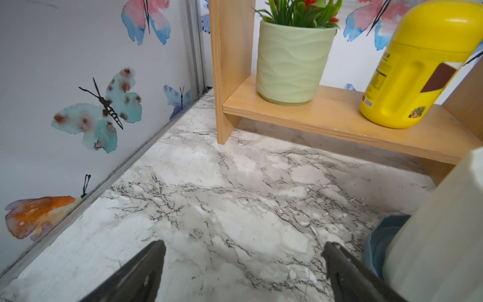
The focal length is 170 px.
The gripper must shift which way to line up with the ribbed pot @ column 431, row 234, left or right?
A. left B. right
B. right
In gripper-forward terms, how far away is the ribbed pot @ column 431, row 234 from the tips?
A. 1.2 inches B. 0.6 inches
B. 0.6 inches
